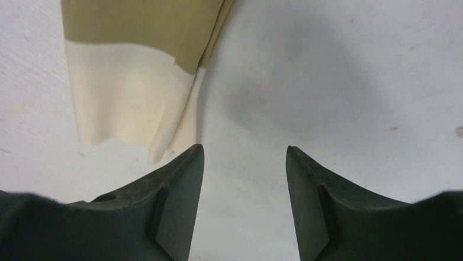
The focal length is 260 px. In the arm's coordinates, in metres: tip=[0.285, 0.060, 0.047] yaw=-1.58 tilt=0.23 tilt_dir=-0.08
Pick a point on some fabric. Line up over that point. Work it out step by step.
Fabric: pixel (143, 22)
Going straight down, the gripper lands at: (243, 112)
Offset right in the image: about -0.054 m
Offset up in the image: about 0.063 m
Image right, in the arm's axes = (cos(yaw), sin(yaw)) = (cos(-1.58), sin(-1.58)) = (-0.009, -1.000)
Image up, in the arm's axes = (-sin(yaw), cos(yaw)) = (1.000, -0.009)
Move = offset right * image right + offset up * image up = -0.054 * (-0.009, -1.000) + 0.063 * (1.000, -0.009) = (0.063, 0.053) m
New position = tip + move = (0.285, 0.060) + (0.063, 0.053) = (0.348, 0.113) m
Length of the move = sqrt(0.063^2 + 0.053^2) = 0.082 m
Already lined up (within 0.02 m)? 0.082 >= 0.02, so no
